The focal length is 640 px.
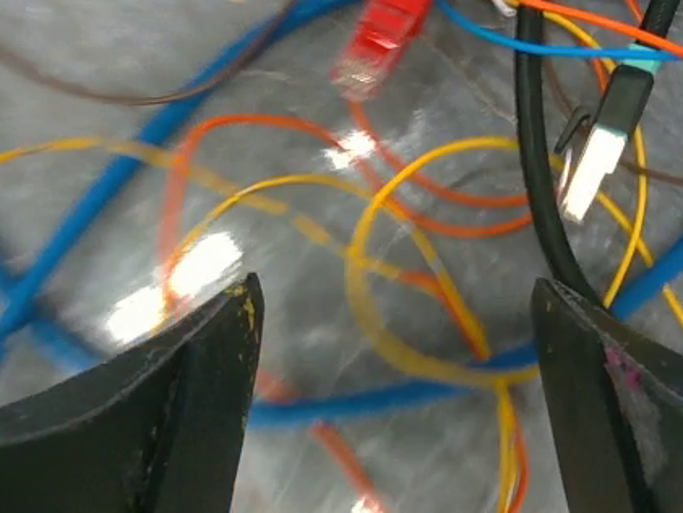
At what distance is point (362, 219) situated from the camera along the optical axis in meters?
0.17

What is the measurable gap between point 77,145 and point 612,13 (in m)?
0.15

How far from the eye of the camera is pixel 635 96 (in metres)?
0.14

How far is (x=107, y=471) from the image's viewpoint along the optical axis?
0.08 meters

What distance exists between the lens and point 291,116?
17.1 cm

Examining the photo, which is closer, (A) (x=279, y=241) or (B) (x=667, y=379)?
(B) (x=667, y=379)

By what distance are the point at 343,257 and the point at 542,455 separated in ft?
0.24

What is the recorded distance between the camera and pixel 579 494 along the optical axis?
4.40 inches

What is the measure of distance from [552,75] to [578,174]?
0.03 metres

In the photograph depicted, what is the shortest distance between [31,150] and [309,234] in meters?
0.08

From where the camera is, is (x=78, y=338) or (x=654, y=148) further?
(x=78, y=338)

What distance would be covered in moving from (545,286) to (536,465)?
0.05 meters

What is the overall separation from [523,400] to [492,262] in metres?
0.04

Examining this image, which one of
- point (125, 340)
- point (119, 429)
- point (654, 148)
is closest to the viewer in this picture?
point (119, 429)

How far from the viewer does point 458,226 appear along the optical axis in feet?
0.54

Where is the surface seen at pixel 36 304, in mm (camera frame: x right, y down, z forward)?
(-81, 12, 179)

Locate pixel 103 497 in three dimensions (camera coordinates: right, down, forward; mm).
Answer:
(-26, 27, 76)

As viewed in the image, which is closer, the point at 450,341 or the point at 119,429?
the point at 119,429

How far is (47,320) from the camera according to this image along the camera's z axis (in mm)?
179

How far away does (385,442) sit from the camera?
16.7 cm

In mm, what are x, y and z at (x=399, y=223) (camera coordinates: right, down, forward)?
(16, -9, 166)

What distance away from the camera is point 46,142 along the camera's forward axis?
0.594 feet

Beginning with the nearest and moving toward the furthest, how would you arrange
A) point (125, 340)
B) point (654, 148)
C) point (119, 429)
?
1. point (119, 429)
2. point (654, 148)
3. point (125, 340)
